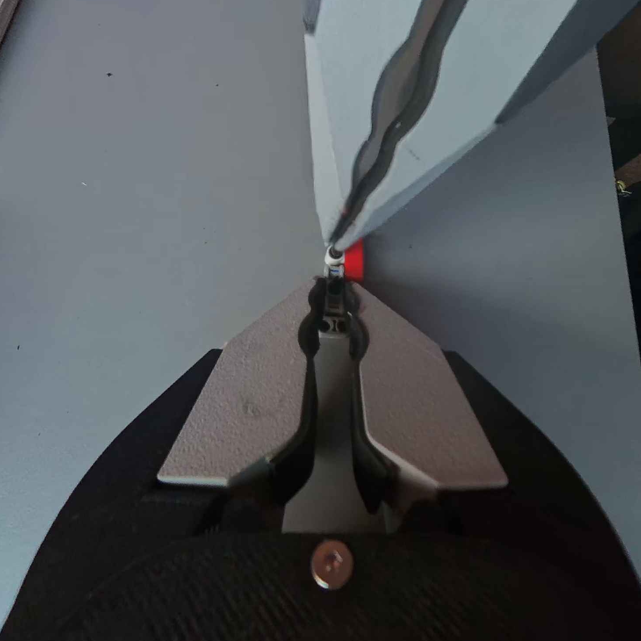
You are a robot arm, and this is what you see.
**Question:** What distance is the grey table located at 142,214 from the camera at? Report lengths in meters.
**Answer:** 0.149 meters.

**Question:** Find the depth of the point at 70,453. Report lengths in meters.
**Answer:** 0.126 meters.

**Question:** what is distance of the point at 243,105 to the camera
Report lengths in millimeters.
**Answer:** 169 millimeters.

